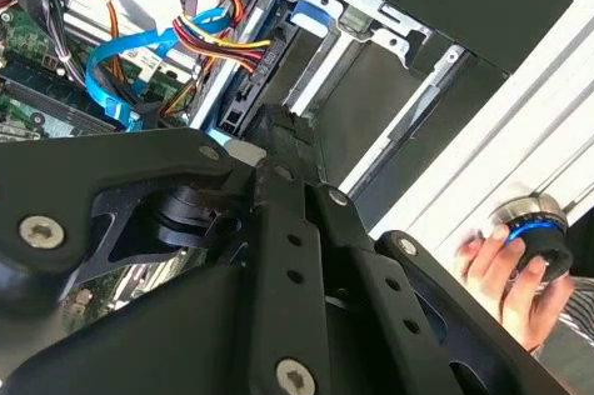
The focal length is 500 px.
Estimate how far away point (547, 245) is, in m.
0.429
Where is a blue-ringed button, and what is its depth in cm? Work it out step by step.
Position in the image: (534, 231)
Edges: (519, 196), (555, 277)
Apparent size = sqrt((555 - 519)^2 + (277 - 196)^2) = 89 px
Real size: about 7.8 cm
Distance from the camera = focal length * real size / apparent size = 500 * 7.8 / 89 = 43.8 cm
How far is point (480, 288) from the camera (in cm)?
44.8
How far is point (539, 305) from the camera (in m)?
0.469
